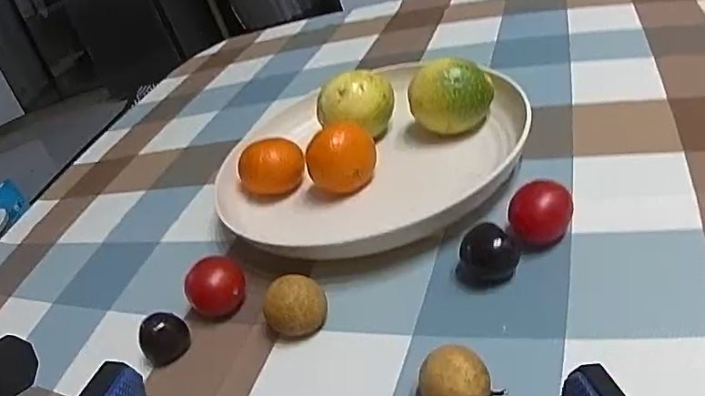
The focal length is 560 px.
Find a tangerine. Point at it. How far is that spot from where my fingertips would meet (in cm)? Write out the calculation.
Where the fingertips would meet: pixel (359, 377), depth: about 12.9 cm
Tangerine: pixel (339, 153), depth: about 31.2 cm
Ahead = object depth - fingertip depth = 31.2 - 12.9 = 18.3 cm
Right of the fingertips: about -1.0 cm
Down from the fingertips: about -7.6 cm
Total distance = sqrt(ahead^2 + right^2 + down^2) = sqrt(18.3^2 + (-1.0)^2 + (-7.6)^2) = 19.8 cm
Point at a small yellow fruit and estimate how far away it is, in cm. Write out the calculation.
Location: (294, 305)
Edges: (263, 305), (327, 305)
Apparent size = 327 - 263 = 64 px
Real size: about 2.9 cm
Distance from the camera = focal length * real size / apparent size = 560 * 2.9 / 64 = 25.4 cm
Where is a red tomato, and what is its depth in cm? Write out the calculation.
Location: (542, 206)
Edges: (531, 246), (548, 179)
Apparent size = sqrt((548 - 531)^2 + (246 - 179)^2) = 69 px
Real size: about 3.2 cm
Distance from the camera = focal length * real size / apparent size = 560 * 3.2 / 69 = 26.0 cm
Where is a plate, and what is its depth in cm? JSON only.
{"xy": [426, 181], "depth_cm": 32.0}
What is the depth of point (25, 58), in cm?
256.8
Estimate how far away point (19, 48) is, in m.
2.527
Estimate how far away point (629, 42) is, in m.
0.395
